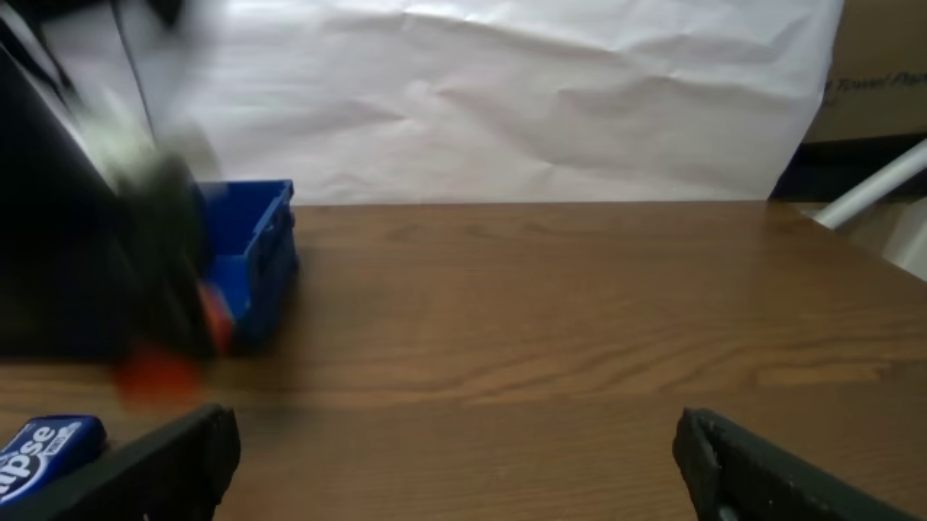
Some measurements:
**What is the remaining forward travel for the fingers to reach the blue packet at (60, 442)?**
0.106 m

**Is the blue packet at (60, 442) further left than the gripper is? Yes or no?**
yes

